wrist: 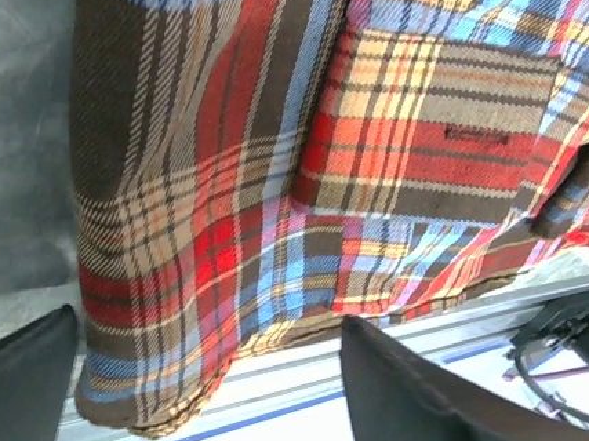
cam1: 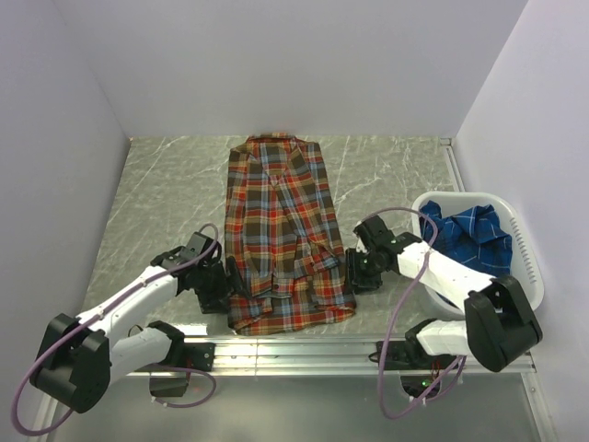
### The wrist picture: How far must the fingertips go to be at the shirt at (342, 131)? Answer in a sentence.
The straight-line distance between the gripper tips and the shirt at (342, 131) is 6.3cm.

